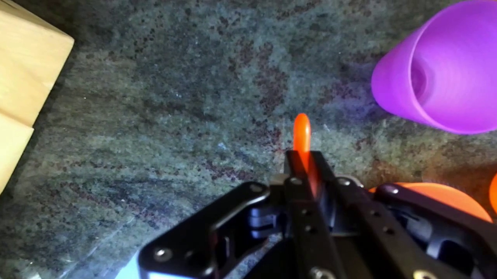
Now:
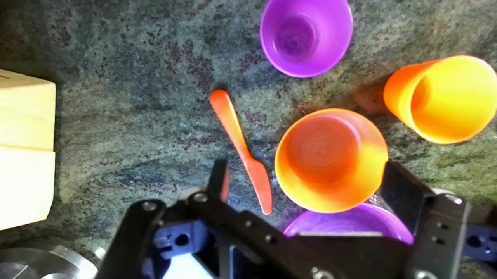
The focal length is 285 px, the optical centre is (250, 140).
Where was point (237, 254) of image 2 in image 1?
on the gripper
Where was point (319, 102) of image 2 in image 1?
[406, 171]
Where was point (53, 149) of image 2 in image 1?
[32, 124]
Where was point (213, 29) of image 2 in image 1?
[305, 40]
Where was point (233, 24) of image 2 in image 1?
[331, 42]
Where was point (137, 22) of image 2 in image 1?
[212, 1]
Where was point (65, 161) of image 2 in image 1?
[43, 146]
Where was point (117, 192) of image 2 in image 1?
[97, 208]
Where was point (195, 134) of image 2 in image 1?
[233, 163]
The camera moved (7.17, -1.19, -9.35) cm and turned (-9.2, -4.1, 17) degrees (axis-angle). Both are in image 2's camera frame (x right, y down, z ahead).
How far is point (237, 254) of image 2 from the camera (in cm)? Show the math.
Match in image 1: it moves with the camera, so can't triangulate
Depth by eye: about 9.8 cm
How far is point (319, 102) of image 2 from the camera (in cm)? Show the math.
Match in image 1: (406, 171)
Lens distortion: small
With the camera's turn undone = (406, 171) rotated by (9.2, 4.1, -17) degrees = (430, 74)
Shift in x = 430 - 319 = 111 px
Pixels from centre = 430 - 250 = 180 px
Depth = (focal length * move right - pixels from centre * move ahead) / shift = (285 * 7.17 - 180 * (-9.35)) / 111 = (2043.45 - (-1683)) / 111 = 3726.45 / 111 = 33.6 cm
